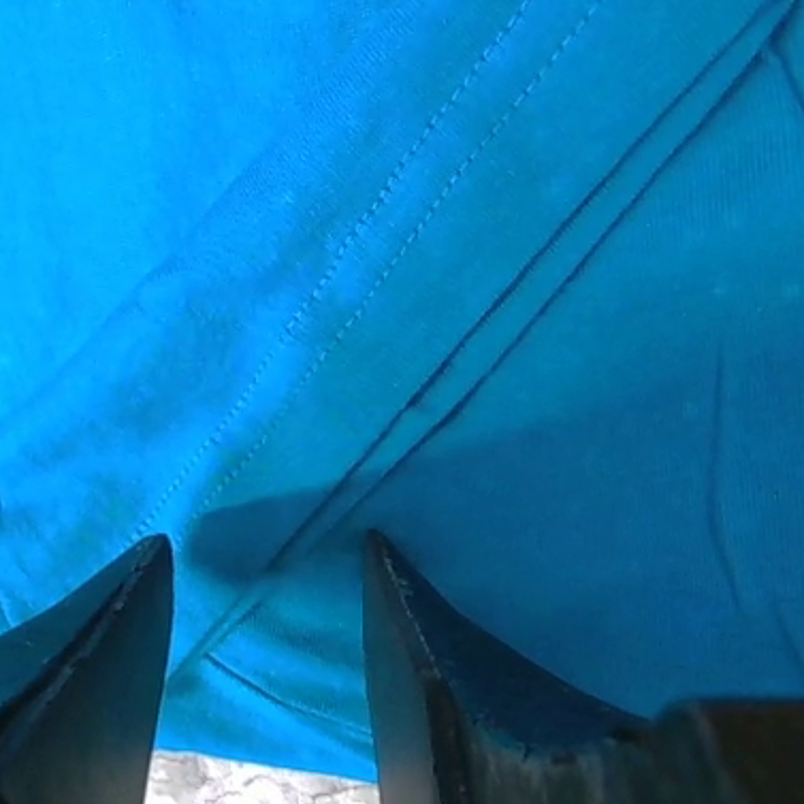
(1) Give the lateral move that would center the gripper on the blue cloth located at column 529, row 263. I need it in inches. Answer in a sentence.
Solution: The left/right gap between the gripper fingers and the blue cloth located at column 529, row 263 measures 1.5 in right.
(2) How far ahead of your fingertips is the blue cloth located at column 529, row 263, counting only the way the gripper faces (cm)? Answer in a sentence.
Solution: Only counting the approach direction, the blue cloth located at column 529, row 263 is forward of the fingertip plane by 1.7 cm.
